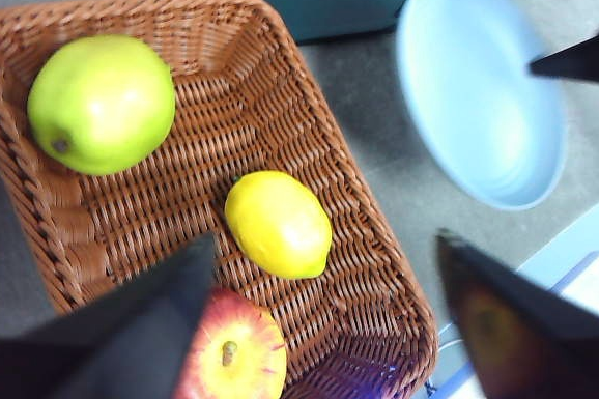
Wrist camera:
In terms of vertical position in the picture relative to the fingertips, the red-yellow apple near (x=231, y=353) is further down.
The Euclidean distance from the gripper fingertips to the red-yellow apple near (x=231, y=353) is 127 millimeters.
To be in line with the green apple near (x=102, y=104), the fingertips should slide 115 millimeters to the left.
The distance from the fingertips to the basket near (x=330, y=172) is 200 millimeters.
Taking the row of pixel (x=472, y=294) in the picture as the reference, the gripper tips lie above it.
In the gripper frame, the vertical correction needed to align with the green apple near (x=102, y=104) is 9 millimeters up.
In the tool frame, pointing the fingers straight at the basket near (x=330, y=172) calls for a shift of 2 millimeters to the right and 59 millimeters down.
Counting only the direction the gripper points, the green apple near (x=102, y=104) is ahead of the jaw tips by 121 millimeters.
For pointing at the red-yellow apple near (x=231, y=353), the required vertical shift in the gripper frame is down.
